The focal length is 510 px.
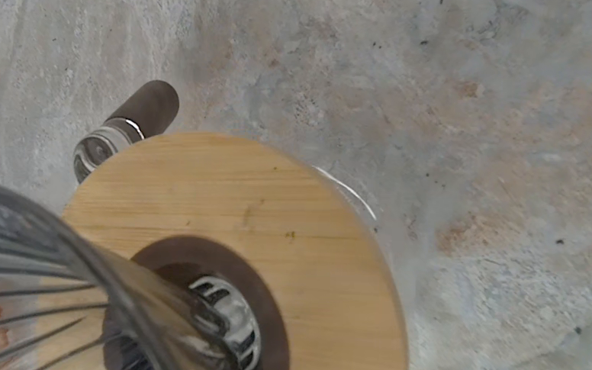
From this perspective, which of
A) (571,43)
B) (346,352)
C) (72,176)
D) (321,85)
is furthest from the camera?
(72,176)

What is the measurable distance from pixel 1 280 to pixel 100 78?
0.201m

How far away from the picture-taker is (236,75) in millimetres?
273

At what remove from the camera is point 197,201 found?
0.141m

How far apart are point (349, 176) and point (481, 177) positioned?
5.8 centimetres

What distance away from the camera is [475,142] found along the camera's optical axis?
24.2 centimetres

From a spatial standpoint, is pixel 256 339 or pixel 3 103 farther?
pixel 3 103

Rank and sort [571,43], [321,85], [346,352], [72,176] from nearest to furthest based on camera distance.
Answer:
[346,352], [571,43], [321,85], [72,176]

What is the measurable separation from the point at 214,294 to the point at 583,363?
17.0 centimetres

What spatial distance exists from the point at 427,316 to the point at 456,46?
0.116 metres

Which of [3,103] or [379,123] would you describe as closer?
[379,123]

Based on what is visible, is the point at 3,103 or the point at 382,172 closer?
the point at 382,172

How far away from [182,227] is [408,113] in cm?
14.2

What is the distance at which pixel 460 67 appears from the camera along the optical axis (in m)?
0.243

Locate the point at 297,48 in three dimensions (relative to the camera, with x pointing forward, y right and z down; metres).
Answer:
(0.264, -0.002, -0.065)

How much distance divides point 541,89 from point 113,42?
0.737ft

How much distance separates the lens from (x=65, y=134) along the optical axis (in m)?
0.306

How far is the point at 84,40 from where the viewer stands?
0.301 m

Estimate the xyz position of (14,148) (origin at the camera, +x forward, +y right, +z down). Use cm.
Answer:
(31.8, -18.9, -2.3)

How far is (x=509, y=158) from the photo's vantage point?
0.239 meters

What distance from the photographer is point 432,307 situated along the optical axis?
0.815 feet

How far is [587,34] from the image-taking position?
0.754 ft

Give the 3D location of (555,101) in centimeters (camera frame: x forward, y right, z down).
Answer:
(23.3, 10.6, -3.3)
